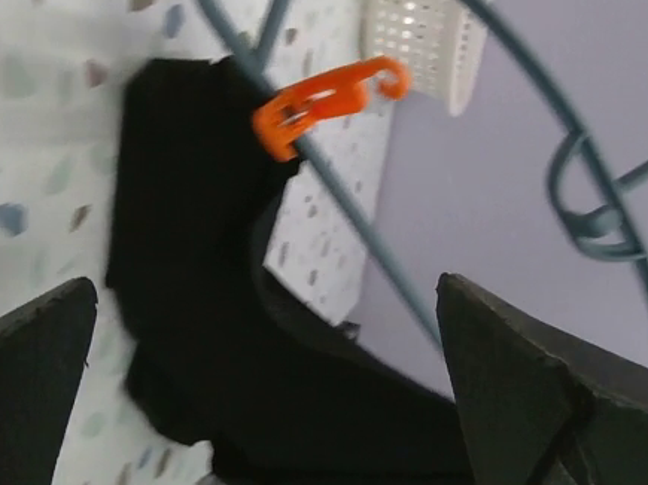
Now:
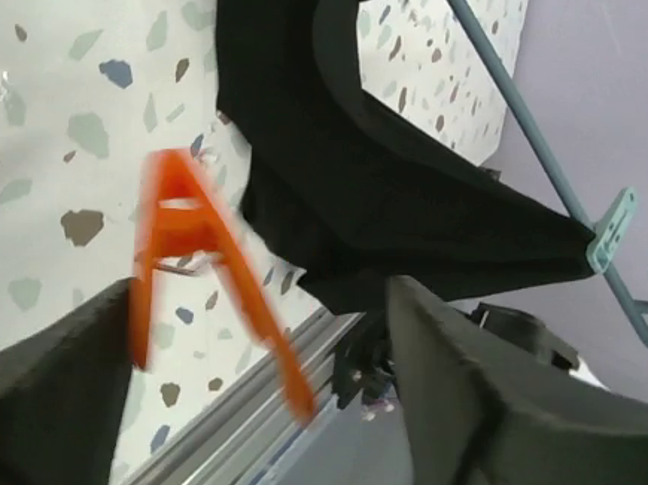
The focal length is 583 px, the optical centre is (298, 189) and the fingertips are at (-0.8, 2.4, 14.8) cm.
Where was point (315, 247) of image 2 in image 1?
[199, 433]
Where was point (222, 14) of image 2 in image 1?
[129, 160]
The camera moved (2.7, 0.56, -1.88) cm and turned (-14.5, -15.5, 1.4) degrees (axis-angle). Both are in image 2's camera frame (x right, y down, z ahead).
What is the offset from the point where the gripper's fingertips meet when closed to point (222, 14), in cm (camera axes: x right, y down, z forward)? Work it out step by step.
In image 1: (129, 160)
Lens distortion: small
Corrected for the turn = (129, 160) rotated by (14.5, 15.5, -1.4) degrees = (286, 13)
Disparity in x = 286 - 222 = 64 px
Pixels from centre = 286 - 298 = -12 px
Depth = (focal length · move right - pixels from centre · move ahead) / disparity = (583 · 2.7 - (-12) · (-1.88)) / 64 = (1574.1 - 22.56) / 64 = 1551.54 / 64 = 24.2 cm
Right of the camera = (x - centre x) · depth / focal length = (222 - 298) · 24.2 / 583 = -3.2 cm
Down from the camera = (y - centre y) · depth / focal length = (14 - 189) · 24.2 / 583 = -7.3 cm
From the fingertips = (right, down, depth) - fingertips = (-3.2, -7.3, 24.2) - (-0.8, 2.4, 14.8) = (-2.4, -9.7, 9.4) cm
Would the fingertips close on that exact spot? no
